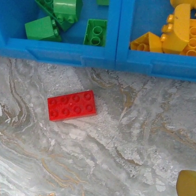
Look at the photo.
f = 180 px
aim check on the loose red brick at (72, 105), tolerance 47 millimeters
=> Yes.
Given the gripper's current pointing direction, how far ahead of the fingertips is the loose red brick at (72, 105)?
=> 155 millimeters.
